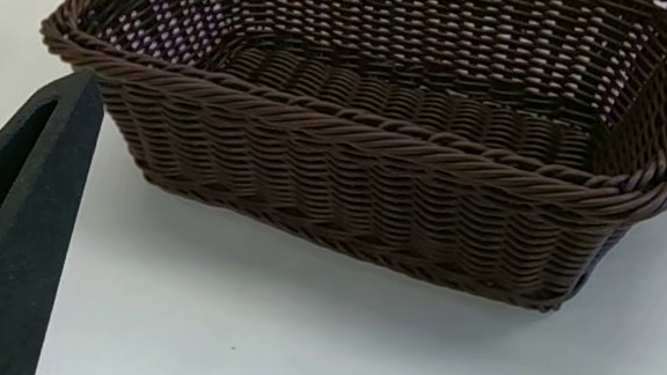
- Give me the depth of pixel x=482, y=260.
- About 29.5 centimetres
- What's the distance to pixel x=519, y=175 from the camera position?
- About 24.9 centimetres
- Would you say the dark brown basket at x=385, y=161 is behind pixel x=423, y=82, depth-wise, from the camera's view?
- No
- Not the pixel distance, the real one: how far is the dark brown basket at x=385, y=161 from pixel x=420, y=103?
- About 14.7 centimetres
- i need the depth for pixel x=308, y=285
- About 32.4 centimetres
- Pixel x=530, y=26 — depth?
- About 38.1 centimetres
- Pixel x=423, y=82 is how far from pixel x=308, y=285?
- About 15.1 centimetres
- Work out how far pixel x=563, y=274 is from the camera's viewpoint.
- About 28.3 centimetres
